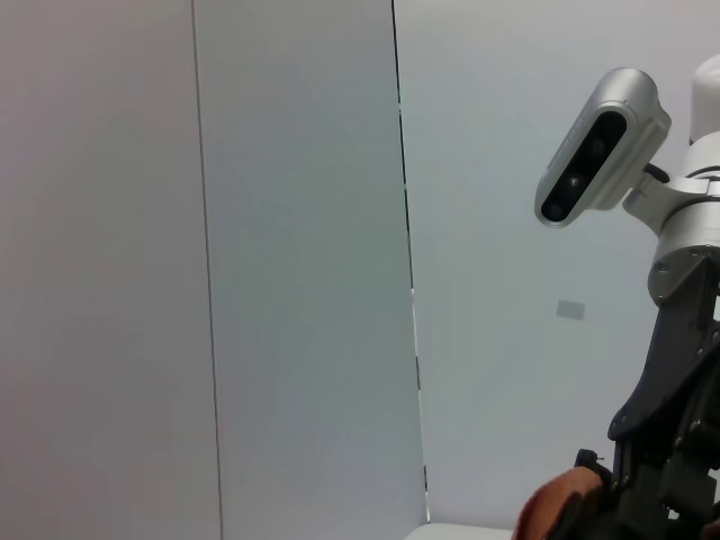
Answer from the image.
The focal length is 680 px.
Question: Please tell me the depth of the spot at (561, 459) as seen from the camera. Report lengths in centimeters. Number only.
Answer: 82.9

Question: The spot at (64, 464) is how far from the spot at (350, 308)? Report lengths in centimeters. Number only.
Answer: 38.2

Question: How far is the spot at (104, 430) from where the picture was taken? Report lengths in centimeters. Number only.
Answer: 45.2

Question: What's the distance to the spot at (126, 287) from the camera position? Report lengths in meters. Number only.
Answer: 0.478

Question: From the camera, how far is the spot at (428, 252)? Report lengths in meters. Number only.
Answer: 0.909

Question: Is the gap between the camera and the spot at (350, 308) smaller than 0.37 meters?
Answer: No

